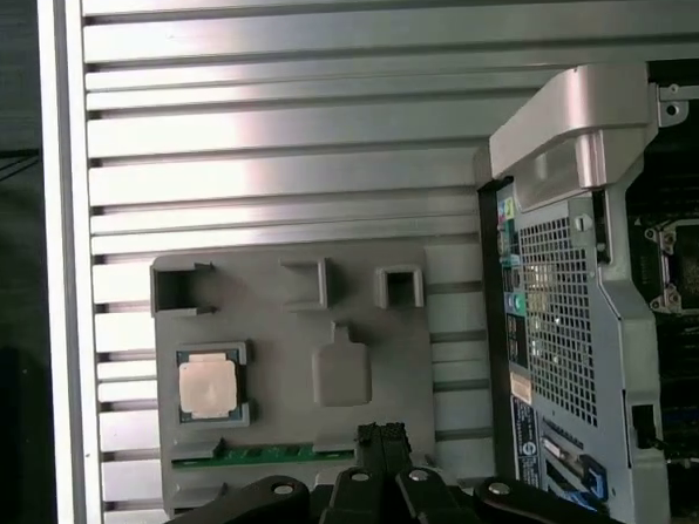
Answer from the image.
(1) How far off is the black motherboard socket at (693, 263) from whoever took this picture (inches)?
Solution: About 14.1 inches
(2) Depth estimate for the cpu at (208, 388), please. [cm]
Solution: About 35.3 centimeters
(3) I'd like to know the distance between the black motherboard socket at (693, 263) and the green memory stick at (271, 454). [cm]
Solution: About 35.9 centimeters
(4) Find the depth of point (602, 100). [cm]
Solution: About 21.2 centimeters
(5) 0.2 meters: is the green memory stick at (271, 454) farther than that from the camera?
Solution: Yes
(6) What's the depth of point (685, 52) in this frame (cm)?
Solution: About 38.7 centimeters
